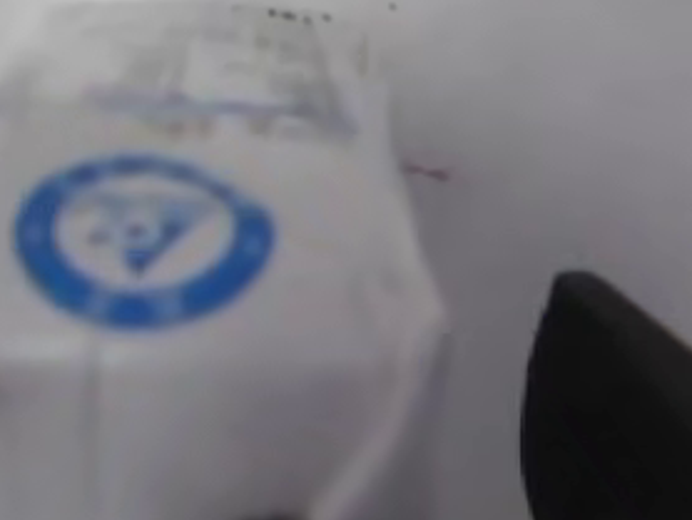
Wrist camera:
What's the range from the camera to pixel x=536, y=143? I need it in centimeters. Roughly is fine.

The camera is separated from pixel x=536, y=143 by 15 cm.

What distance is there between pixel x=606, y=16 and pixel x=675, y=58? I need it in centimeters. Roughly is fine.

The actual distance between pixel x=606, y=16 and pixel x=675, y=58 is close to 1 cm.

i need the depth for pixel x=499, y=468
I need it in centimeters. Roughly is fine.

Pixel x=499, y=468 has a depth from the camera of 17 cm.

